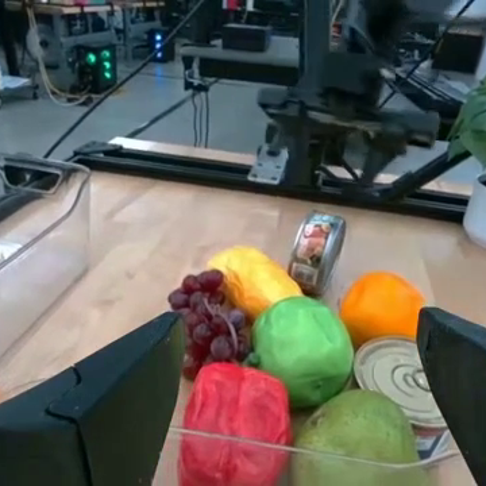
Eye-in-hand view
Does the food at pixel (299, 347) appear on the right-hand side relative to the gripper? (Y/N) Y
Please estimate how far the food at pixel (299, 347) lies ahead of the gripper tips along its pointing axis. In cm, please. 16.4 centimeters in the pointing direction.
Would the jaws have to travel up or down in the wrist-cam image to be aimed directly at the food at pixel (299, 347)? It has to go down to point at the food at pixel (299, 347).
